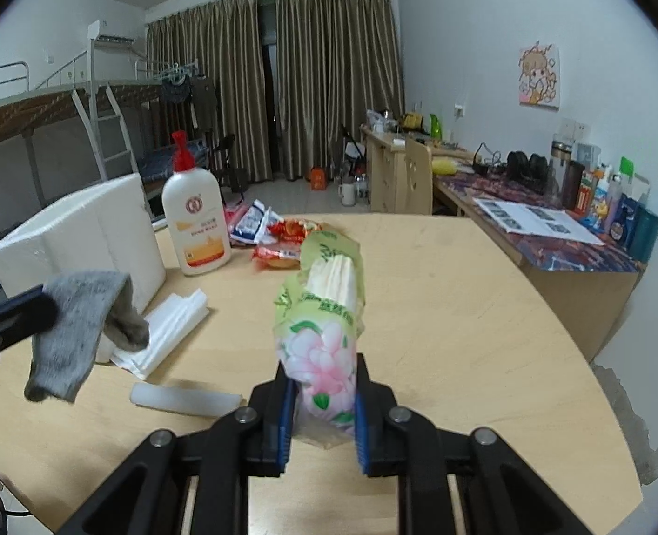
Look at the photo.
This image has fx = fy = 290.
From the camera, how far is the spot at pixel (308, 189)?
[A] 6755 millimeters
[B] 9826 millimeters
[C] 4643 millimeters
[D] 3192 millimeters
[D]
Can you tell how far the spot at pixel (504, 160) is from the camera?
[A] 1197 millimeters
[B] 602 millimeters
[A]
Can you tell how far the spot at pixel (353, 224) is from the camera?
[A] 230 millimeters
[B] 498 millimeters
[B]
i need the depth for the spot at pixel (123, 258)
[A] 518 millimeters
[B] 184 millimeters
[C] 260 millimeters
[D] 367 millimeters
[C]
